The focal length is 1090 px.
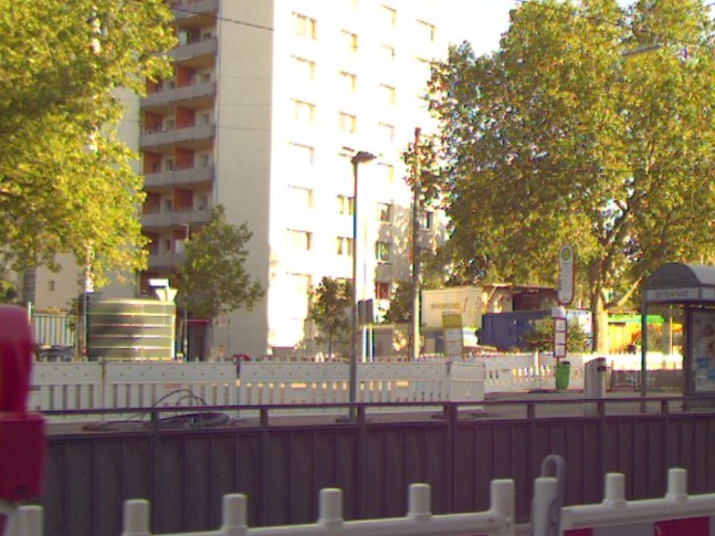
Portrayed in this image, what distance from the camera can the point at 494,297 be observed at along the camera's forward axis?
6666 centimetres

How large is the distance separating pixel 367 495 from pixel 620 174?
4147 cm

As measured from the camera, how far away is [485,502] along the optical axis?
25.2 ft

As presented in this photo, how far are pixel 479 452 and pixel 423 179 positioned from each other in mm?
45543

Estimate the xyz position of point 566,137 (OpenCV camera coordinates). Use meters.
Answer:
(8.47, -5.06, 43.57)

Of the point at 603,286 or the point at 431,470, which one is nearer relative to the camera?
the point at 431,470

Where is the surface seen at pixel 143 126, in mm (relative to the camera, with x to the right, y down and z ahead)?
(-14936, -9534, 78801)

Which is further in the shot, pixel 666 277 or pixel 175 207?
pixel 175 207

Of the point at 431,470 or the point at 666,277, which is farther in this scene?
the point at 666,277

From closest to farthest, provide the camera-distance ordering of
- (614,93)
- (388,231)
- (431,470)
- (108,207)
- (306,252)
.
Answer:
(431,470) < (108,207) < (614,93) < (306,252) < (388,231)

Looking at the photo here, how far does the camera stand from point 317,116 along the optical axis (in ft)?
244

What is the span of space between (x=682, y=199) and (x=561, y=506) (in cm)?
4274

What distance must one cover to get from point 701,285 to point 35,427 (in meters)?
13.0

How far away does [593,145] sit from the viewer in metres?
42.5

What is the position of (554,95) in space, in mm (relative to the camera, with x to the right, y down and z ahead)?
(7857, -6568, 43047)

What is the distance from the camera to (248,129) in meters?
72.0

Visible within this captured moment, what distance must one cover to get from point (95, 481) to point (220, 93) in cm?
6936

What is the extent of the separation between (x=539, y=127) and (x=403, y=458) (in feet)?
142

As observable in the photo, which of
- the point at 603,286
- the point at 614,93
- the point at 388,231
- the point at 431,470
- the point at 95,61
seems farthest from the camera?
the point at 388,231

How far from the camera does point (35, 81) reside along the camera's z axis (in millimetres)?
31450

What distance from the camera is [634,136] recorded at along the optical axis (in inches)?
1979

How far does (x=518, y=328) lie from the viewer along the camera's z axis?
166 ft

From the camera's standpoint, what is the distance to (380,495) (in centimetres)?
723
